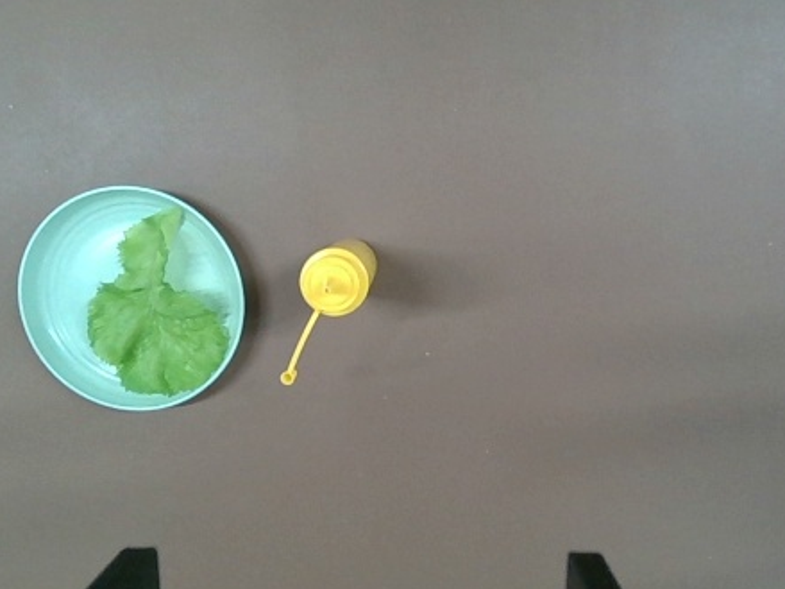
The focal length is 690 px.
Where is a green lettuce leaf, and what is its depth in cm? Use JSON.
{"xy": [151, 330], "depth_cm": 61.6}
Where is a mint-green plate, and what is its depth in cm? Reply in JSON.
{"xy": [72, 251], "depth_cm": 61.2}
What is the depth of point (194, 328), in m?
0.614
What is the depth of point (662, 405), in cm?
64.0
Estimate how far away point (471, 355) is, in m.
0.633
